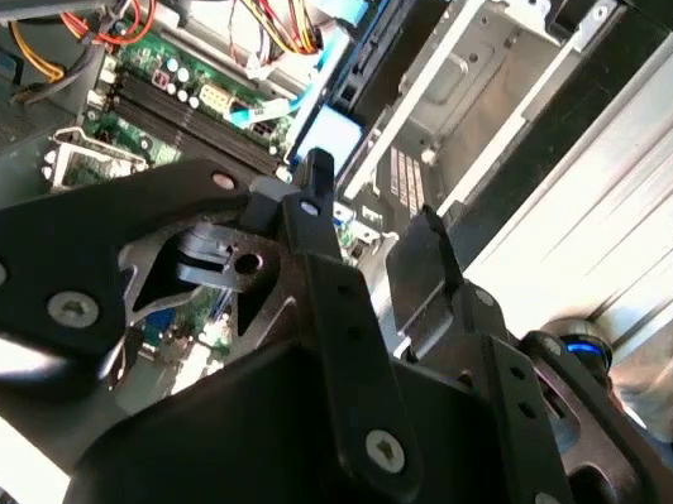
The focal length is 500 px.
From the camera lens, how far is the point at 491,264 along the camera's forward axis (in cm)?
43.2

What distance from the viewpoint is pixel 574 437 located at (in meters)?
0.107

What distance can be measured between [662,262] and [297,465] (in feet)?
1.456

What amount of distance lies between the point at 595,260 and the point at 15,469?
441 mm

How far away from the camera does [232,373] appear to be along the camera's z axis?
7.2cm

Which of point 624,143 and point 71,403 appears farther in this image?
point 624,143

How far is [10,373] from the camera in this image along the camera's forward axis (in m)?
0.063

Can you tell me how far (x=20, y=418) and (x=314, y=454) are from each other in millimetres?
37

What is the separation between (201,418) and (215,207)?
0.049m

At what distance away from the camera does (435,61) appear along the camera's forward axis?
8.26 inches

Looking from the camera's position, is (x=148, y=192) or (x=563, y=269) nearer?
(x=148, y=192)

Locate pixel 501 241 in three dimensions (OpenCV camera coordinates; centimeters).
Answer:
(13.9, -0.9, 42.1)

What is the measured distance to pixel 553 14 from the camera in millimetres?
187

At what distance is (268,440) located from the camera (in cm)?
6.6

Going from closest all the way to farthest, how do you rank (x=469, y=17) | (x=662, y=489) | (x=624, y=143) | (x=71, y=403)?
(x=71, y=403), (x=662, y=489), (x=469, y=17), (x=624, y=143)

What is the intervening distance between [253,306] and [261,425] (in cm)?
5.1

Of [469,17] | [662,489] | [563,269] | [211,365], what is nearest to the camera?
[662,489]

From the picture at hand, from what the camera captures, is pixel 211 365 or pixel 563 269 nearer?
pixel 563 269

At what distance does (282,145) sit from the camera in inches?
14.91

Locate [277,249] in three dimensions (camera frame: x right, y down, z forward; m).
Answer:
(-0.013, -0.001, 0.109)

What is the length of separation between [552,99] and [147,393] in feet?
1.217

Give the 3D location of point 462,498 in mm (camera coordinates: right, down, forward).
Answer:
(18, 35, 72)

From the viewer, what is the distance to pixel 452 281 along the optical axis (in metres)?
0.128
